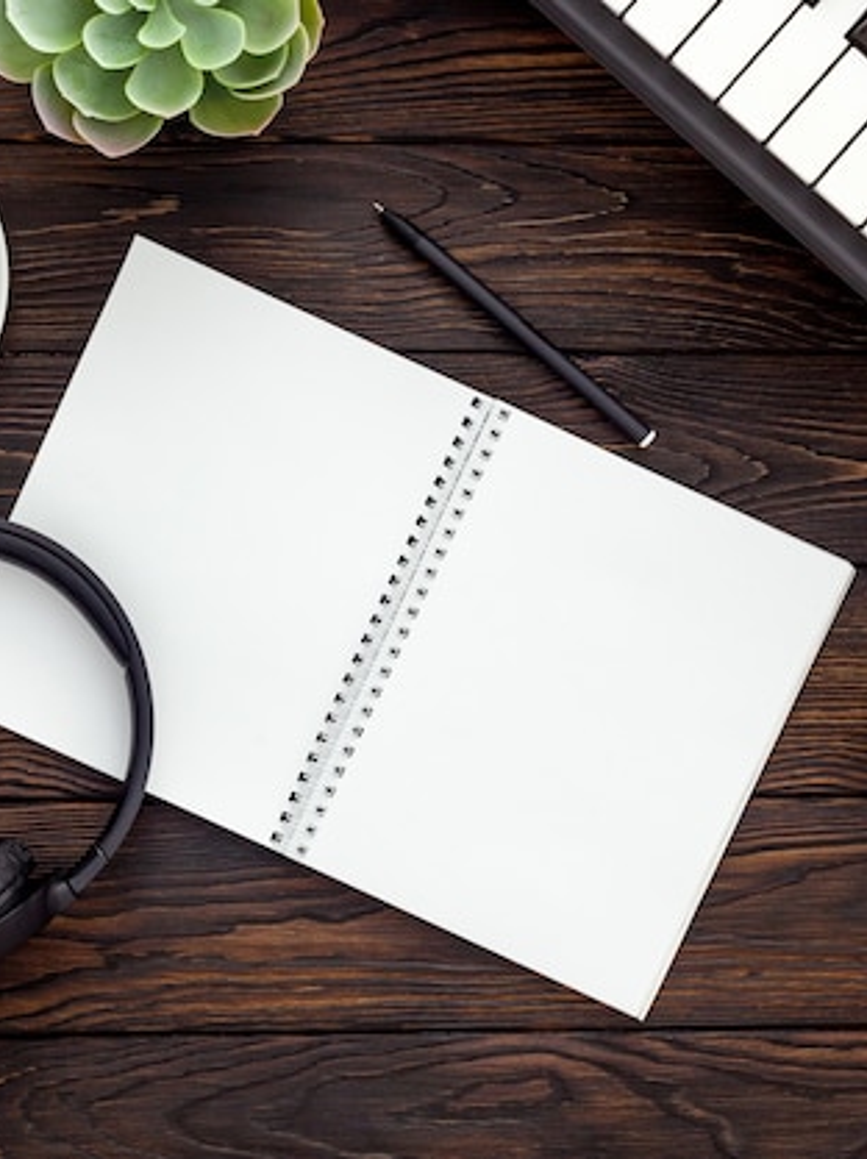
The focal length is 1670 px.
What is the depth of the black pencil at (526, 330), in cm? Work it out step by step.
Opposite edges: (373, 202), (652, 445)
Physical size parallel to the image plane ~ 19.3 cm
Size in pixels = sqrt((652 - 373)**2 + (445 - 202)**2) = 370 px
Distance from the camera = focal length * physical size / size in pixels = 1670 * 19.3 / 370 = 87.1 cm
